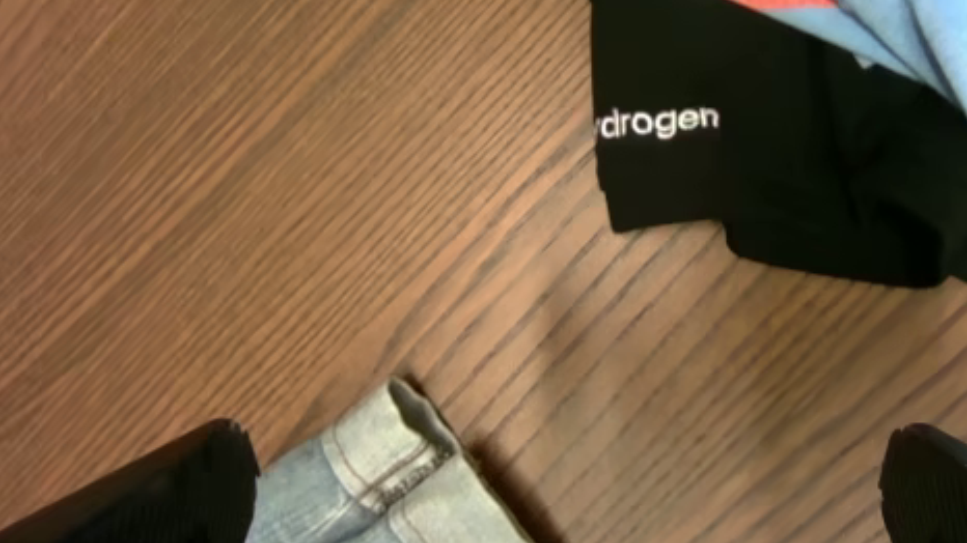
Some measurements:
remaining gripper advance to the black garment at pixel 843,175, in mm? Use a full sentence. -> The fingertips would draw level with the black garment at pixel 843,175 after a forward move of 125 millimetres.
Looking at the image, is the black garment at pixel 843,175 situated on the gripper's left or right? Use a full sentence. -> Relative to my fingers, the black garment at pixel 843,175 is on my right.
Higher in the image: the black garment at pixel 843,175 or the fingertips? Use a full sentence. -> In the image, the black garment at pixel 843,175 appears higher than the fingertips.
